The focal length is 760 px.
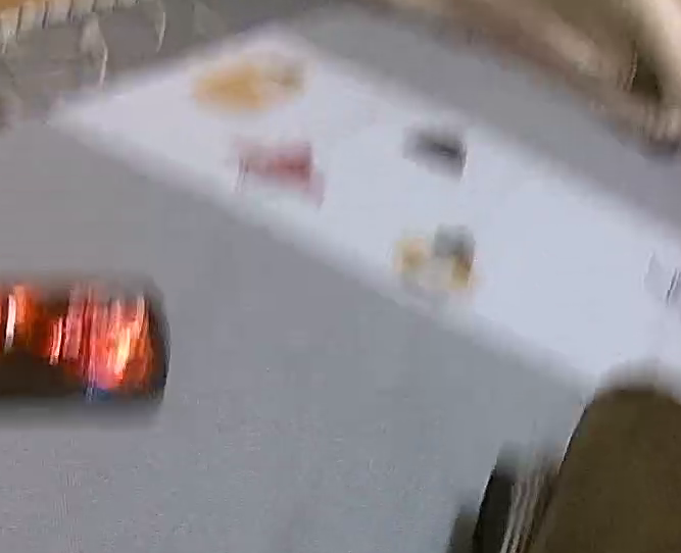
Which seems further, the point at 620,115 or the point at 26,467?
the point at 620,115

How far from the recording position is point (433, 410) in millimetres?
378

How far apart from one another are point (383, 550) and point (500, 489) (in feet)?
0.181

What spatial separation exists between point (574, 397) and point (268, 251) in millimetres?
198

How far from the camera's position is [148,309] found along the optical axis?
1.229ft

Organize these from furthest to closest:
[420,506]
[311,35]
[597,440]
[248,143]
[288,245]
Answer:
[311,35], [248,143], [288,245], [420,506], [597,440]

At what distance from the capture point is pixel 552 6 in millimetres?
897

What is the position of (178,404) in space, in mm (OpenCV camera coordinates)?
(-74, 56, 339)

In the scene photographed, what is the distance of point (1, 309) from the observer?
13.74 inches

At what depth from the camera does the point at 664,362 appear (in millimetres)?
479

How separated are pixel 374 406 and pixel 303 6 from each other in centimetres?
66.5

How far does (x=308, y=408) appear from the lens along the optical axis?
357 millimetres

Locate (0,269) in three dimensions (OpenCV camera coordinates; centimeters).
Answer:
(-18.2, -1.1, 38.1)

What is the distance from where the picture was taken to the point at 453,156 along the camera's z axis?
642 millimetres

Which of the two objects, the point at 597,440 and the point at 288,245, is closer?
the point at 597,440

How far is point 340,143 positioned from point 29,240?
275mm

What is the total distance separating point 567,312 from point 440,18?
0.613 metres

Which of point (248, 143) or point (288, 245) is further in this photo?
point (248, 143)

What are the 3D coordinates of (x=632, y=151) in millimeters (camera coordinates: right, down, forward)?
(325, -154, 819)

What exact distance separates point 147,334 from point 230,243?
106mm

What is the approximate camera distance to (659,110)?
2.813ft

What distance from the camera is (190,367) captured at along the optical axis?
1.181ft

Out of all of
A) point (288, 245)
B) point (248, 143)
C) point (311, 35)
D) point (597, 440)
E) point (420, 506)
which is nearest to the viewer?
point (597, 440)
